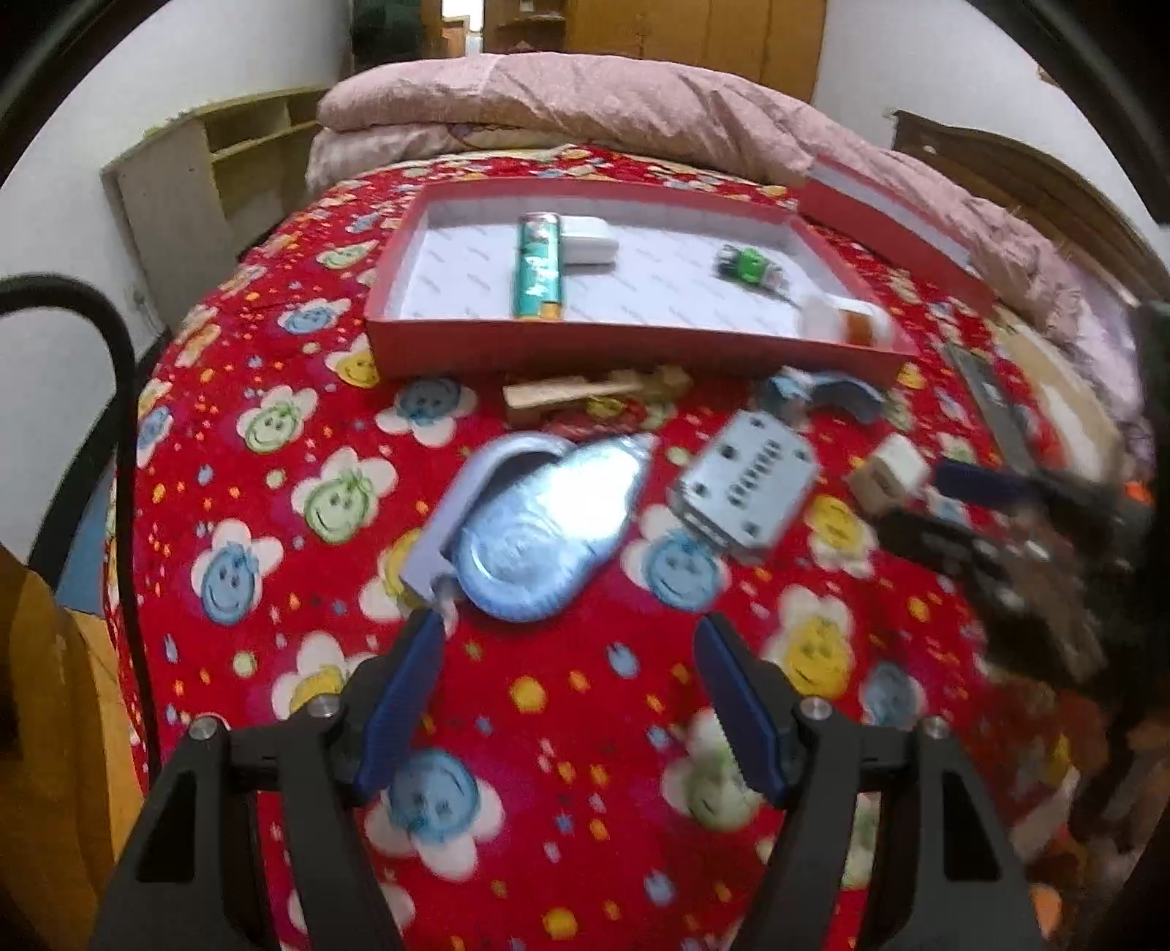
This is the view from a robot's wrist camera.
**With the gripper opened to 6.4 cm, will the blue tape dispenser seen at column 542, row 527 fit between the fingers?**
yes

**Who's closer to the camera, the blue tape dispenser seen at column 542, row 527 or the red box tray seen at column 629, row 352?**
the blue tape dispenser

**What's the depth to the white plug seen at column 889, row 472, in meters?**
around 0.148 m

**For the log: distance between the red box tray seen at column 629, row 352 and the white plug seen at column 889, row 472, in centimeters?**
around 11.9 cm

